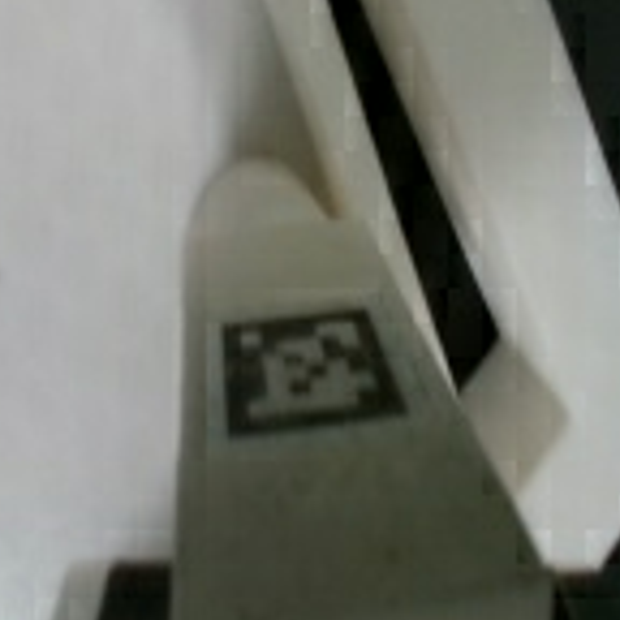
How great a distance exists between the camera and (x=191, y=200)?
0.14m

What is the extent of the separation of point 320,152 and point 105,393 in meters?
0.05

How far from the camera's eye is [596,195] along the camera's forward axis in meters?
0.12

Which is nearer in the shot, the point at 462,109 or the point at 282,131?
the point at 462,109

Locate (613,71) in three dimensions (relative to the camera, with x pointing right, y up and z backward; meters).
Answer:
(0.067, 0.030, -0.152)

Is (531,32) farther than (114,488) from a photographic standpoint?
No

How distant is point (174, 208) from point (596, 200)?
0.259ft

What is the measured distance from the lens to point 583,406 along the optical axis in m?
0.13

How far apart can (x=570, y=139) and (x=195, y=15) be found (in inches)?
2.74

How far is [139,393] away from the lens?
5.50 inches

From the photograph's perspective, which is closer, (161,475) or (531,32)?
(531,32)

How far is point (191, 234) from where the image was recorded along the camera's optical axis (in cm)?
13.6

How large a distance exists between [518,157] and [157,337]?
0.07 meters

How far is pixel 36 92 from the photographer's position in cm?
12.5

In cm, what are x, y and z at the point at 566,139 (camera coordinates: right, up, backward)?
(4.5, 1.7, -12.0)

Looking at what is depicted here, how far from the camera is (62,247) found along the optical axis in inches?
5.17

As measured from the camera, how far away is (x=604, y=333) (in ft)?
0.42

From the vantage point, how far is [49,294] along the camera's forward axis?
0.13 meters

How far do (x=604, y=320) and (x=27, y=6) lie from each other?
0.11 metres

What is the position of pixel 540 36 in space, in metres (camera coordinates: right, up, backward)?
(0.039, 0.026, -0.116)
